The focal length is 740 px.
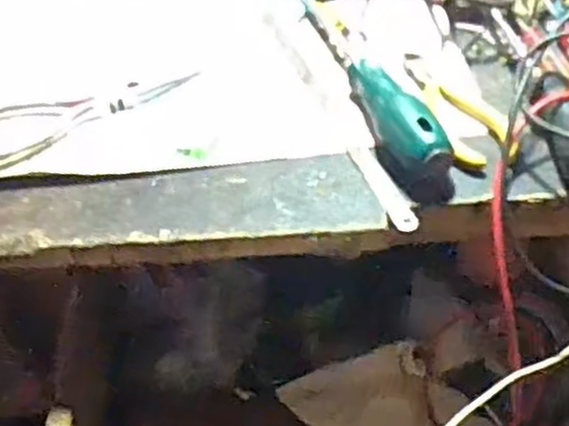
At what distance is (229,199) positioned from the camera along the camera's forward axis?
38.7 cm

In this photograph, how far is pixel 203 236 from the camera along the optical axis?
369 millimetres

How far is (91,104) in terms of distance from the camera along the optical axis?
0.44 m

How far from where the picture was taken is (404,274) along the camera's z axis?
19.61 inches

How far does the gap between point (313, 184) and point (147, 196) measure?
0.286 ft

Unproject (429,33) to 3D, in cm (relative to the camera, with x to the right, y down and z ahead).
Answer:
(9.1, -11.1, 47.0)

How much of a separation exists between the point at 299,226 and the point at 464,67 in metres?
0.16

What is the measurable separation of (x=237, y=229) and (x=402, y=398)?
17.7 cm

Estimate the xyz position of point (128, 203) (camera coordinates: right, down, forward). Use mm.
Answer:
(-81, -4, 391)

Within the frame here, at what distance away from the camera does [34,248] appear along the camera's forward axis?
1.223 ft

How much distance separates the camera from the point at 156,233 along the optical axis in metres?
0.37

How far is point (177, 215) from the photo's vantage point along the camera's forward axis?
380 millimetres

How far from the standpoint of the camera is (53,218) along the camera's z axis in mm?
383

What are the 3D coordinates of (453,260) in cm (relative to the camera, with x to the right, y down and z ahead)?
(11.2, 3.3, 49.0)

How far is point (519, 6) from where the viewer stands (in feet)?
1.60
